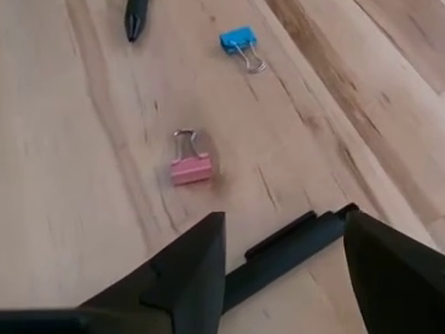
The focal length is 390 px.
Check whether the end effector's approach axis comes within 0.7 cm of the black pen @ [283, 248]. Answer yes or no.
No

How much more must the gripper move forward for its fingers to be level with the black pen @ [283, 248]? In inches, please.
Close to 0.6 in.

